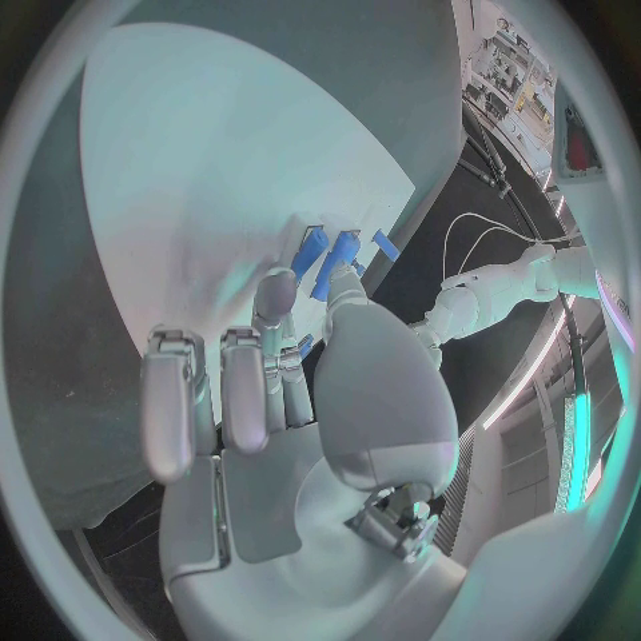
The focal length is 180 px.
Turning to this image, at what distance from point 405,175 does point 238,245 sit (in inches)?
9.34

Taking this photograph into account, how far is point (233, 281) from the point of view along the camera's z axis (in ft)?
0.376

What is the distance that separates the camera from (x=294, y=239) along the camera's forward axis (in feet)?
0.439

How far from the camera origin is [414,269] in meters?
0.678

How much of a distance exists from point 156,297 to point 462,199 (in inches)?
32.61

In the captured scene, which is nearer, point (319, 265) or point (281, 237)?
point (281, 237)

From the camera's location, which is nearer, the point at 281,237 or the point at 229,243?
the point at 229,243

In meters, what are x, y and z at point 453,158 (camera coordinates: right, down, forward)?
(0.395, -0.369, 0.345)

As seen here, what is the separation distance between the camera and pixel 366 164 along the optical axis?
0.438 ft

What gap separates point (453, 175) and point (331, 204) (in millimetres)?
697

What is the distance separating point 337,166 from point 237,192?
0.250 feet

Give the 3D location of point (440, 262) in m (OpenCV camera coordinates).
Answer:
(0.499, -0.184, 0.606)

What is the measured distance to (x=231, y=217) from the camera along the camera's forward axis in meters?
0.084

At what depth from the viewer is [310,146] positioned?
0.087 m

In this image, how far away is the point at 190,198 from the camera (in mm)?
61

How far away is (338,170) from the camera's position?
4.60 inches

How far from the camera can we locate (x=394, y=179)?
7.46 inches

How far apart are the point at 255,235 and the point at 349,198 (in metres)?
0.095

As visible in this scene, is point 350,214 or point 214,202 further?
point 350,214

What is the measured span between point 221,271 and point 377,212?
0.202 m

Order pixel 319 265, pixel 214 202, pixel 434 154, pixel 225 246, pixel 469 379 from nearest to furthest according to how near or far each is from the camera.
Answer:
pixel 214 202 < pixel 225 246 < pixel 319 265 < pixel 434 154 < pixel 469 379

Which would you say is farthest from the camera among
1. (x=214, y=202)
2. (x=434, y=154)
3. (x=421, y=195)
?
(x=421, y=195)

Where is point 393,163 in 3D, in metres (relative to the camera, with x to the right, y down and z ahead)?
(0.088, -0.140, 0.162)
